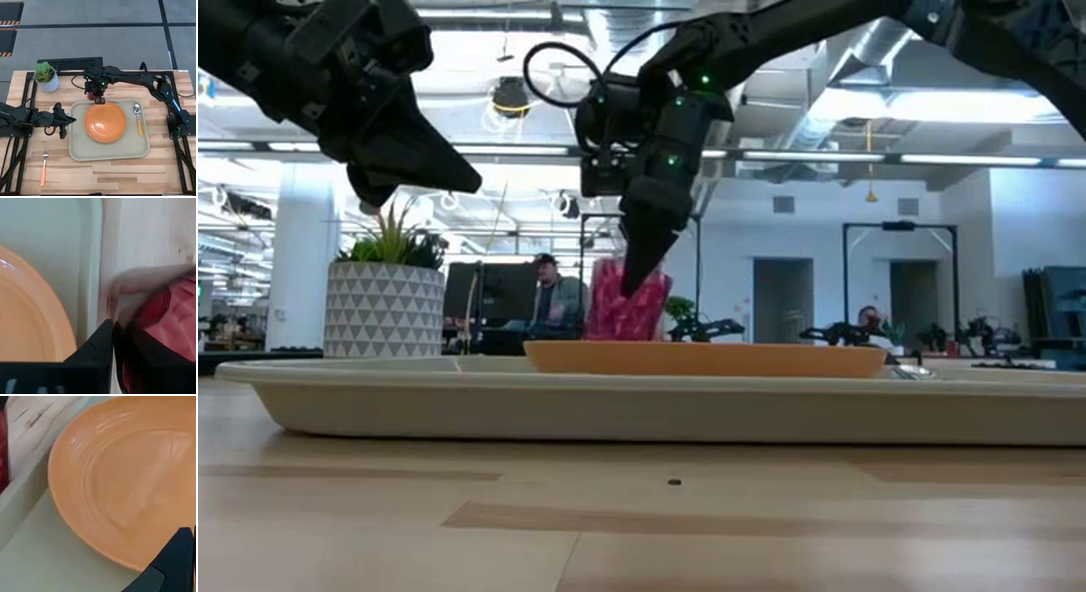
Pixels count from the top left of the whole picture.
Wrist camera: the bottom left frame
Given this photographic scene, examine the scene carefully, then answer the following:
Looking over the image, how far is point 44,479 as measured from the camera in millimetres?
307

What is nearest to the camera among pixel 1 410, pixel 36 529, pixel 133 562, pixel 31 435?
pixel 133 562

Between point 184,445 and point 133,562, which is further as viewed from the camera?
point 184,445

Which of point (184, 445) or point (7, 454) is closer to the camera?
point (7, 454)

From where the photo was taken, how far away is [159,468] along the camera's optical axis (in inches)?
12.47

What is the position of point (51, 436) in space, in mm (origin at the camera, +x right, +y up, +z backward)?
(-51, 67, -365)

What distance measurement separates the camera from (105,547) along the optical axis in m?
0.233

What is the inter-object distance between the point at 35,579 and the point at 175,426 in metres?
0.232

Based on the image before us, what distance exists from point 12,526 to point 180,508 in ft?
0.492

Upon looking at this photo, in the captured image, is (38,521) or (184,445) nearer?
(38,521)

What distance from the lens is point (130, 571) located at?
0.249 metres

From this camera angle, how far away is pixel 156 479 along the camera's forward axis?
12.08 inches

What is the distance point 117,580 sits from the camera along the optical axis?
24.5cm

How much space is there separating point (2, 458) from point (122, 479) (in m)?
0.110

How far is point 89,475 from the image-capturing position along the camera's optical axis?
0.994ft

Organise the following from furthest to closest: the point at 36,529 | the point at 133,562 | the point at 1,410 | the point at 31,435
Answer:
1. the point at 31,435
2. the point at 36,529
3. the point at 1,410
4. the point at 133,562

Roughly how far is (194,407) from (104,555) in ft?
0.768

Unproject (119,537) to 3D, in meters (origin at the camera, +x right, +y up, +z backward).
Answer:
(0.019, -0.036, -0.255)

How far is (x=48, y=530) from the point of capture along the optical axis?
0.280m

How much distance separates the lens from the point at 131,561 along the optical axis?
22.4 cm

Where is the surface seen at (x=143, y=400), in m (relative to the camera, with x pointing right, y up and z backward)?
(0.056, 0.115, -0.364)

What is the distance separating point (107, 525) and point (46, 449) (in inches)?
4.14

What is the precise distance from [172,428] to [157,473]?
0.079 m
